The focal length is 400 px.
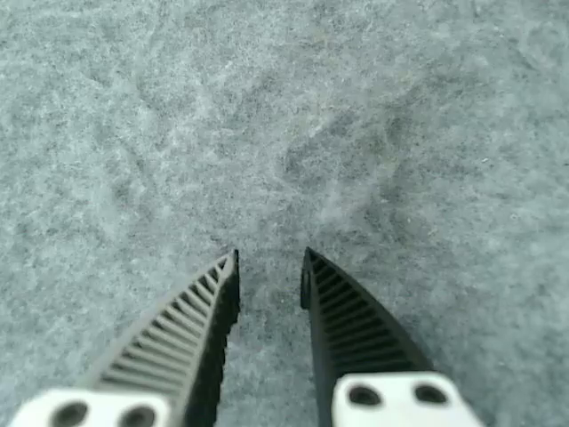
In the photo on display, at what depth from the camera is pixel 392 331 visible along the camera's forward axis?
0.323ft

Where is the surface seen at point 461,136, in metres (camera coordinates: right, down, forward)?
(0.068, -0.031, 0.153)

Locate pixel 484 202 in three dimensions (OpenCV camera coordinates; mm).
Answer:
(74, -6, 147)

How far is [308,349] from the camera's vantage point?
13.8cm

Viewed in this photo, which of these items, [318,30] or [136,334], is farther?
[318,30]

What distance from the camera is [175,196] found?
0.151m

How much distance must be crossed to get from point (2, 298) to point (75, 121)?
72mm

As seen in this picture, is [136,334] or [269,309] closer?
[136,334]

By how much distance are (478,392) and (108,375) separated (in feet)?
0.378

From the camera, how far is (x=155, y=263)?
0.479 feet

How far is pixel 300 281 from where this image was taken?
0.468ft

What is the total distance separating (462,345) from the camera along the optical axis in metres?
0.136

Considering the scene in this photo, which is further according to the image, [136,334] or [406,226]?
[406,226]

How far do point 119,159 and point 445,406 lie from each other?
13.6 cm

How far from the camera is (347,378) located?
7.9cm

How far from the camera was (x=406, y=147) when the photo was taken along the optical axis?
15.3 cm

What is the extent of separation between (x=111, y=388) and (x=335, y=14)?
6.17 inches

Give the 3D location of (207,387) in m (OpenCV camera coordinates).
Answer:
(-0.017, 0.037, 0.089)

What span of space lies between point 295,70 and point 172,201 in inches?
2.81

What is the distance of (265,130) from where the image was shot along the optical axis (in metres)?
0.156

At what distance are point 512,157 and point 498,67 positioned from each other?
0.126 ft
